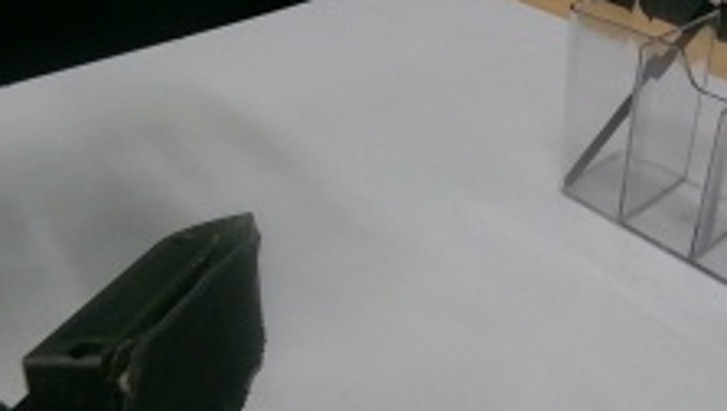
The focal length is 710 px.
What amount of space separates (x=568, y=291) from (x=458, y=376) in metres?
0.068

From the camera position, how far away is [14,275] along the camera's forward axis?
1.196 feet

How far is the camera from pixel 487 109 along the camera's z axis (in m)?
0.447

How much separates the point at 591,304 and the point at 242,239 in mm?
235

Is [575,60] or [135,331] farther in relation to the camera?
[575,60]

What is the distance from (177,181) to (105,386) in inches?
14.09

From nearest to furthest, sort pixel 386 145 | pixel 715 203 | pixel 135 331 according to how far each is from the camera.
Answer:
pixel 135 331
pixel 715 203
pixel 386 145

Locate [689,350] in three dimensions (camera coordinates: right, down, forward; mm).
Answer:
(132, 59, 270)

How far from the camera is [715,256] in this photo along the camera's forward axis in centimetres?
29.4

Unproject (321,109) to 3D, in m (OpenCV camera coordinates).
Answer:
(-0.026, -0.062, 0.468)

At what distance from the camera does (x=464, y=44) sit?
529mm

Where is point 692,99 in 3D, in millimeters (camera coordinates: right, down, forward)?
(132, -43, 271)

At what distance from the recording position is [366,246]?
1.146 feet

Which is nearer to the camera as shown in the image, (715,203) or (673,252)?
(715,203)

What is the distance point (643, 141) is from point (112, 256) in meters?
0.260

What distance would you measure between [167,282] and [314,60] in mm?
464

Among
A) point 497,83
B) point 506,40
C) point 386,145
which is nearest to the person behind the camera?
point 386,145

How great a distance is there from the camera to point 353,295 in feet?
1.056

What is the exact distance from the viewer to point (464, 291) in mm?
314

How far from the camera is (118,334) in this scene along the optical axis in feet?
0.238

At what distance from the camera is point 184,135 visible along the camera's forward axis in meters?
0.460

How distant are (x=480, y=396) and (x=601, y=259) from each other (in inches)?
3.89
